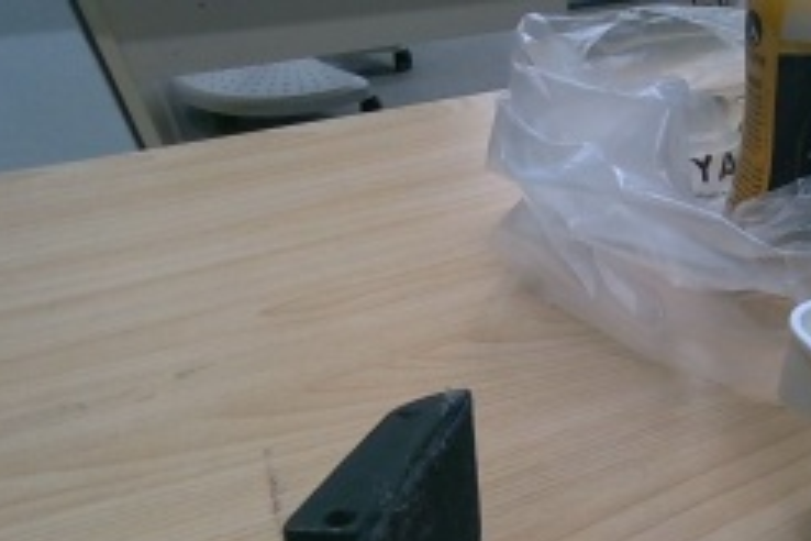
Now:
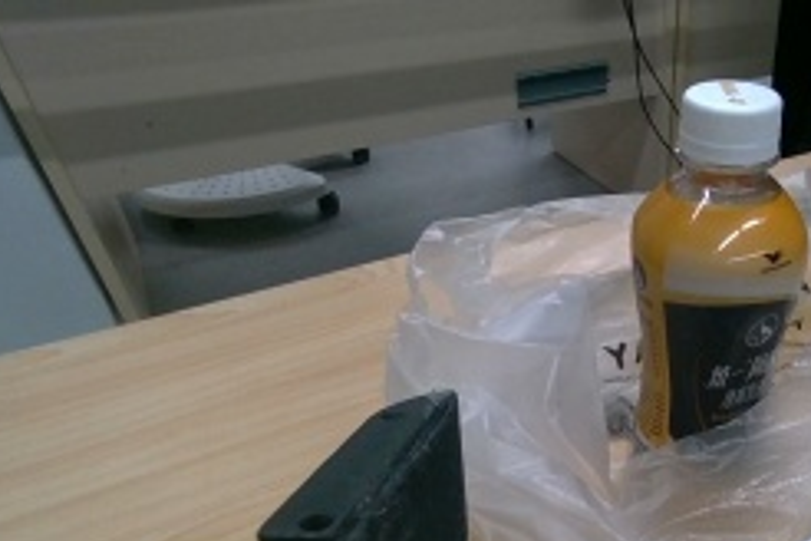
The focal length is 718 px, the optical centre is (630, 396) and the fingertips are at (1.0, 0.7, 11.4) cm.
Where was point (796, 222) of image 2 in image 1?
out of view
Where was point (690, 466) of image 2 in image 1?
[800, 200]
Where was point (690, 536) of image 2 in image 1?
[808, 244]
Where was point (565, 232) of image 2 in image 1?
[655, 48]
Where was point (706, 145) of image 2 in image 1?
out of view
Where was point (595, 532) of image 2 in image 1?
[714, 232]
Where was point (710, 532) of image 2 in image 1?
out of view
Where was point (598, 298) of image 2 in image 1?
[691, 107]
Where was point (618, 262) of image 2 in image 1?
[708, 76]
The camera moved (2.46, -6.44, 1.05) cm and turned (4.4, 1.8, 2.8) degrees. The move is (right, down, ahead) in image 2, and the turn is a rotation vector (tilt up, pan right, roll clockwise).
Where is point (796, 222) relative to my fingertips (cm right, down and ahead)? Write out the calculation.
Same point in image 1: out of view, so can't triangulate
Estimated depth ≈ 22.3 cm
Right of the camera = (x − centre x) × depth ÷ focal length = (796 − 630) × 22.3 ÷ 718 = 5.2 cm
Down from the camera = (y − centre y) × depth ÷ focal length = (222 − 396) × 22.3 ÷ 718 = -5.4 cm
From the fingertips = (right, down, depth) − fingertips = (5.2, -5.4, 22.3) − (1.0, 0.7, 11.4) = (4.2, -6.1, 10.9) cm
Is that point where the fingertips would close? no
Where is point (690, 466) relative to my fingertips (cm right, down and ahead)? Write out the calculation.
Same point in image 1: (800, 200)
Lens distortion: small
With the camera's turn undone = (800, 200) rotated by (-4.4, -1.8, -2.8) degrees = (765, 252)
Shift in y = 252 − 466 = -214 px
Pixels from centre = 252 − 396 = -144 px
Depth = (focal length × move down − pixels from centre × move ahead) ÷ shift = (718 × (-6.44) − (-144) × 1.05) ÷ (-214) = (-4623.92 − (-151.2)) ÷ (-214) = -4472.72 ÷ (-214) = 20.9 cm
Right of the camera = (x − centre x) × depth ÷ focal length = (690 − 630) × 20.9 ÷ 718 = 1.7 cm
Down from the camera = (y − centre y) × depth ÷ focal length = (466 − 396) × 20.9 ÷ 718 = 2.0 cm
From the fingertips = (right, down, depth) − fingertips = (1.7, 2.0, 20.9) − (1.0, 0.7, 11.4) = (0.7, 1.3, 9.5) cm
Is that point where the fingertips would close? no
